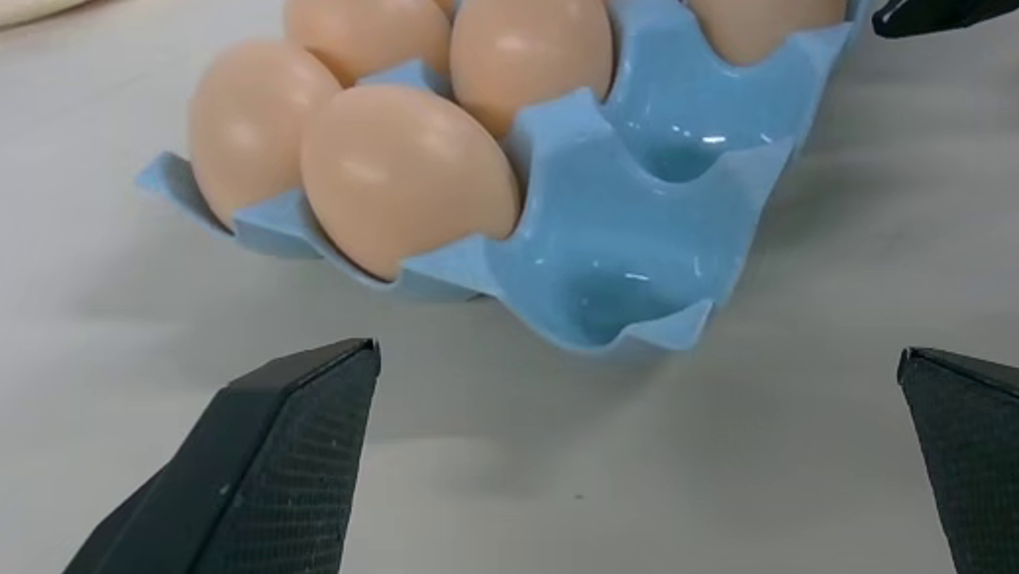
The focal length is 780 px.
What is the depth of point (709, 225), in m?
0.158
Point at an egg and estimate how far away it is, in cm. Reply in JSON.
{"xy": [405, 175], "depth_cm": 14.7}
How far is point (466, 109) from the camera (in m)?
0.182
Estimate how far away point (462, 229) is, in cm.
15.3
